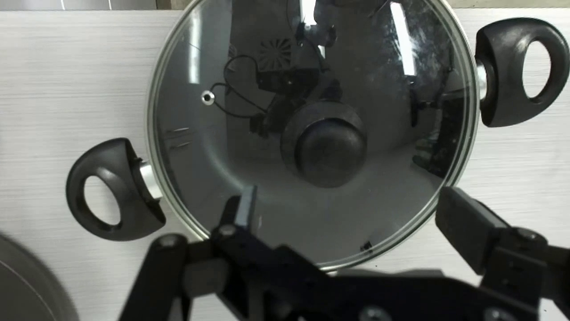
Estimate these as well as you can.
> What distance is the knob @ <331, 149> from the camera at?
It's roughly 20.3 cm from the lens.
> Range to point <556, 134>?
It's 39.2 cm away.
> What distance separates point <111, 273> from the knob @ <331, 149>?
About 34.7 cm.
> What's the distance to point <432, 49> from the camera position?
Looks like 23.4 cm.
